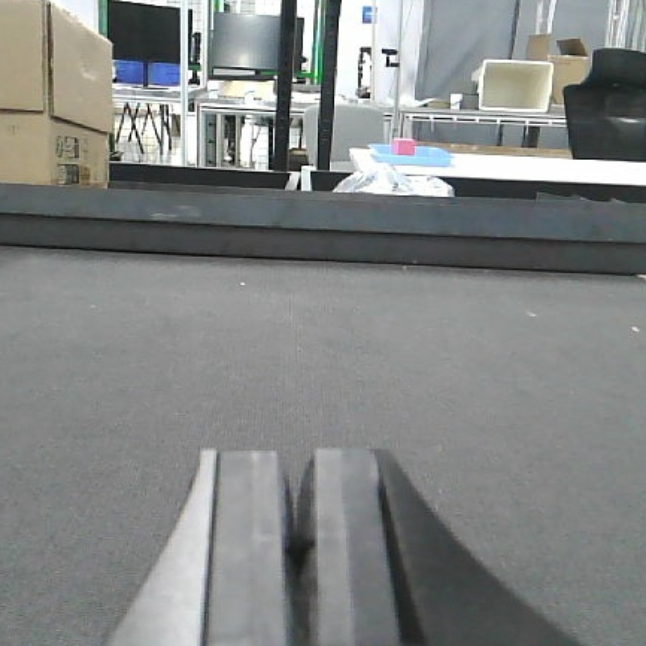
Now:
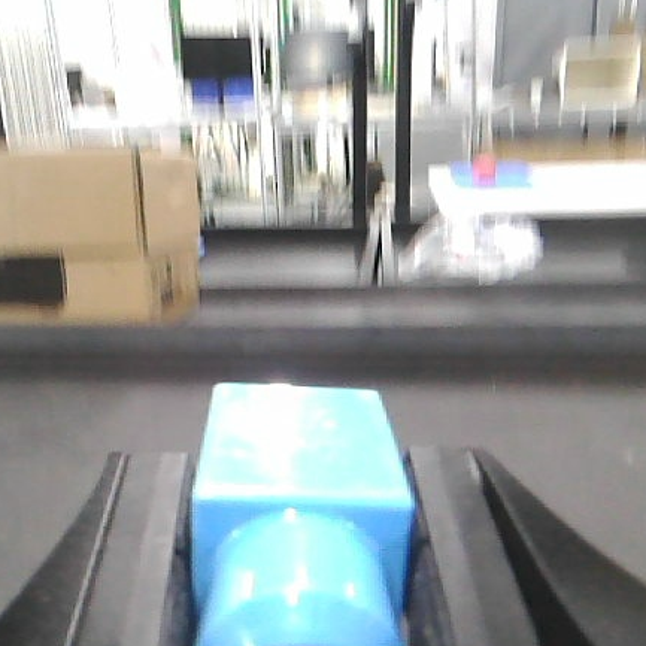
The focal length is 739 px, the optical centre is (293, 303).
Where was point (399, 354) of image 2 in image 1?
[312, 232]
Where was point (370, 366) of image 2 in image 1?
[285, 242]
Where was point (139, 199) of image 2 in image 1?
[48, 51]
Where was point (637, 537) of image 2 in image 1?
[538, 360]
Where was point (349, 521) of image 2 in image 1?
out of view
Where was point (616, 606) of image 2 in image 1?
on the gripper
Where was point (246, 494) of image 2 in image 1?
out of view
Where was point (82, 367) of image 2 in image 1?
out of view
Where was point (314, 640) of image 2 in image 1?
out of view
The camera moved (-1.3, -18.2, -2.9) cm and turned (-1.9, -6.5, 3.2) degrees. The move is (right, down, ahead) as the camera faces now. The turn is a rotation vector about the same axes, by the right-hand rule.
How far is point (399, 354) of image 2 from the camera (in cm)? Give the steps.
In image 1: (312, 232)
Lens distortion: small
Corrected for the turn = (312, 232) rotated by (1.9, 6.5, -3.2) degrees = (392, 203)
Shift in y = 203 − 354 = -151 px
Pixels from centre = 203 − 303 = -100 px
Depth = (focal length × move down − pixels from centre × move ahead) ÷ shift = (739 × (-18.2) − (-100) × (-2.9)) ÷ (-151) = (-13449.8 − 290) ÷ (-151) = -13739.8 ÷ (-151) = 91.0 cm
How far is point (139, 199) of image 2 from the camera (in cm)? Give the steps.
In image 1: (48, 51)
Lens distortion: small
Corrected for the turn = (48, 51) rotated by (1.9, 6.5, -3.2) degrees = (122, 43)
Shift in y = 43 − 199 = -156 px
Pixels from centre = 43 − 303 = -260 px
Depth = (focal length × move down − pixels from centre × move ahead) ÷ shift = (739 × (-18.2) − (-260) × (-2.9)) ÷ (-156) = (-13449.8 − 754) ÷ (-156) = -14203.8 ÷ (-156) = 91.0 cm
